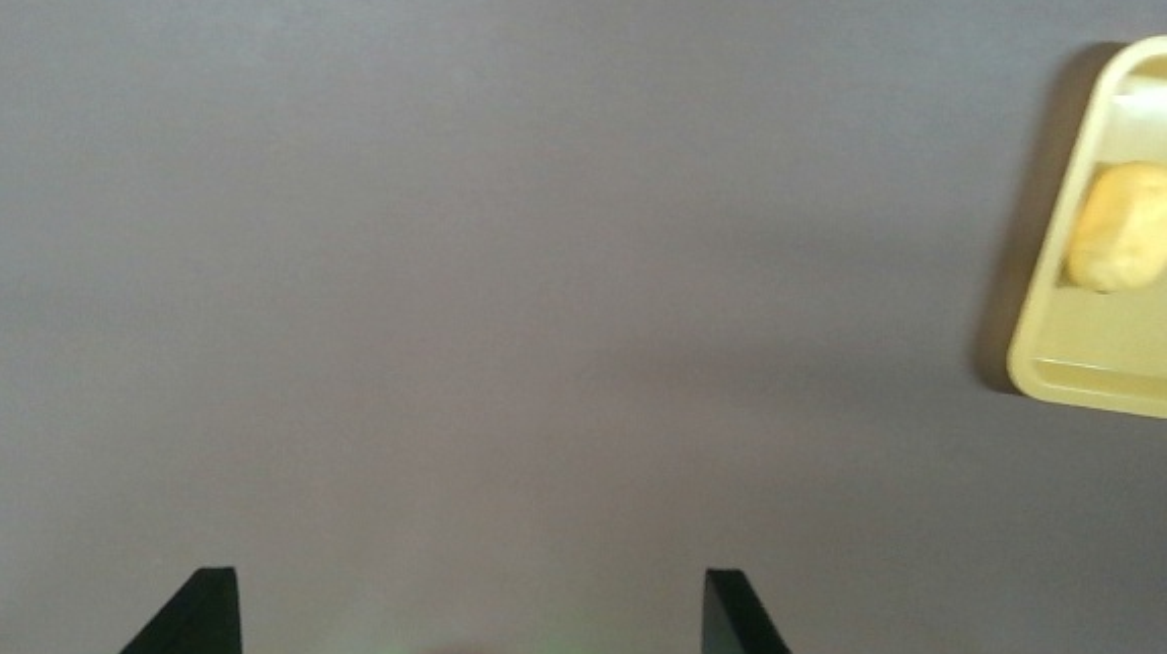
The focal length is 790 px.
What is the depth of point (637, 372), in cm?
63.7
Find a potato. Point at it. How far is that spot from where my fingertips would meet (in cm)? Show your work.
Where the fingertips would meet: at (473, 621), depth ≈ 16.4 cm
Potato: at (1121, 226), depth ≈ 55.4 cm
Ahead = object depth - fingertip depth = 55.4 - 16.4 = 39.0 cm
Right of the fingertips ≈ 43.5 cm
Down from the fingertips ≈ -13.1 cm
Total distance = √(ahead² + right² + down²) = √(39.0² + 43.5² + (-13.1)²) = 59.9 cm
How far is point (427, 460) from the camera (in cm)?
67.4
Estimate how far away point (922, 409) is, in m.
0.626
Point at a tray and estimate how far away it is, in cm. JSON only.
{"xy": [1084, 382], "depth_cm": 60.0}
